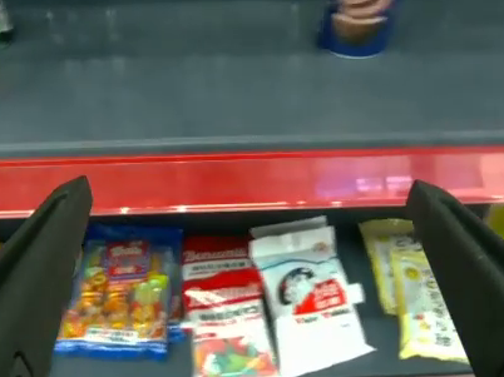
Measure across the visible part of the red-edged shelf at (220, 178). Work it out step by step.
True span ≈ 3.8 cm
Endpoints: (220, 155), (222, 210)
Span in pixels = √((222 - 220)² + (210 - 155)²) = 55 px
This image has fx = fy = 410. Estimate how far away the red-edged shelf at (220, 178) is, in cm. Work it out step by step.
Distance from the camera = focal length × true span / span in pixels = 410 × 3.8 / 55 = 28.3 cm
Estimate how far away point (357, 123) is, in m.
0.293
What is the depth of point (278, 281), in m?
0.641
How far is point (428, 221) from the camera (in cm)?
11.4
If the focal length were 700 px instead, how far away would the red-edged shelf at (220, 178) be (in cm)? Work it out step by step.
Distance from the camera = focal length × true span / span in pixels = 700 × 3.8 / 55 = 48.4 cm
